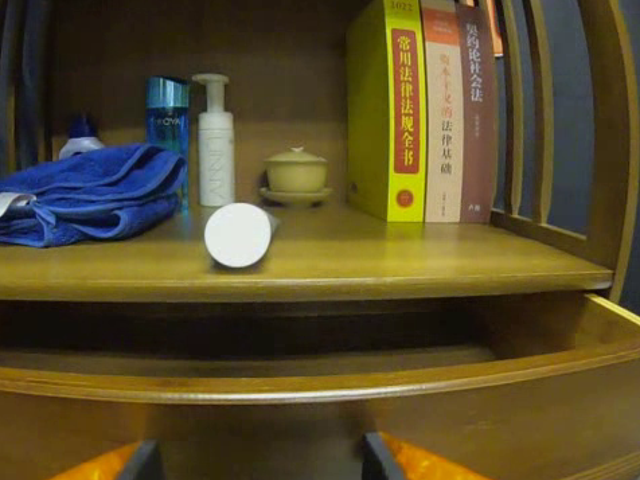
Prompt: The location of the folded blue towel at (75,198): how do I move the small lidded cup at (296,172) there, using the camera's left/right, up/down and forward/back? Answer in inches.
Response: left 7.0, down 2.5 and back 6.5

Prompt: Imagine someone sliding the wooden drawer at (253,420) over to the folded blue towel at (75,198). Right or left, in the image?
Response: left

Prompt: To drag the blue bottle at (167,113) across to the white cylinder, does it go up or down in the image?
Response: down

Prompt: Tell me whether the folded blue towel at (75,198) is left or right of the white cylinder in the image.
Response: left

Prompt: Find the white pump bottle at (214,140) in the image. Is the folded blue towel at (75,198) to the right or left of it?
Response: left

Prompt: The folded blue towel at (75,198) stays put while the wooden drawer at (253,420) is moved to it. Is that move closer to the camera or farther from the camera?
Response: farther

